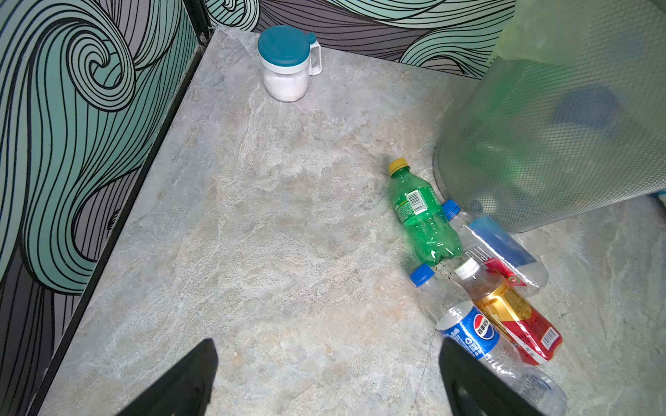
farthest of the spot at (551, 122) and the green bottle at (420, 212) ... the green bottle at (420, 212)
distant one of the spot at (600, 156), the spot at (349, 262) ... the spot at (349, 262)
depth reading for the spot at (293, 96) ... 17.2 in
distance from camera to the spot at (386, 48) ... 20.5 in
